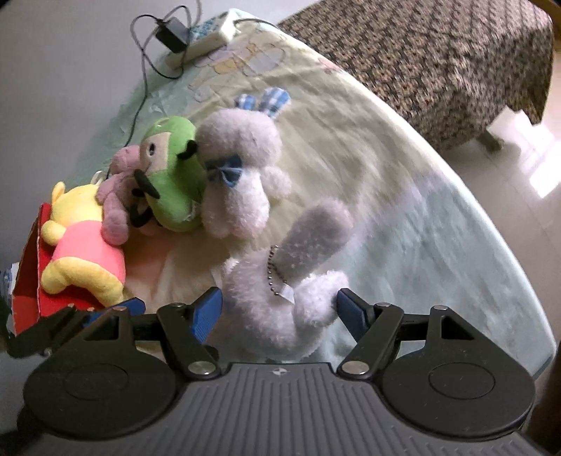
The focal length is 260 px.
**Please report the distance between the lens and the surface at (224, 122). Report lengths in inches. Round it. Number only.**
8

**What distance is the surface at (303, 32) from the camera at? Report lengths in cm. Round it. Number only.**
48

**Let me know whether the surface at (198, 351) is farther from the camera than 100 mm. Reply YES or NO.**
NO

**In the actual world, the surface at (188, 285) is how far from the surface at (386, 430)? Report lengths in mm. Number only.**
247

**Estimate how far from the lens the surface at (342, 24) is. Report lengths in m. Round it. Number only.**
0.44

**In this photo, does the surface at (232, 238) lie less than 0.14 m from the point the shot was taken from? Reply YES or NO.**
NO

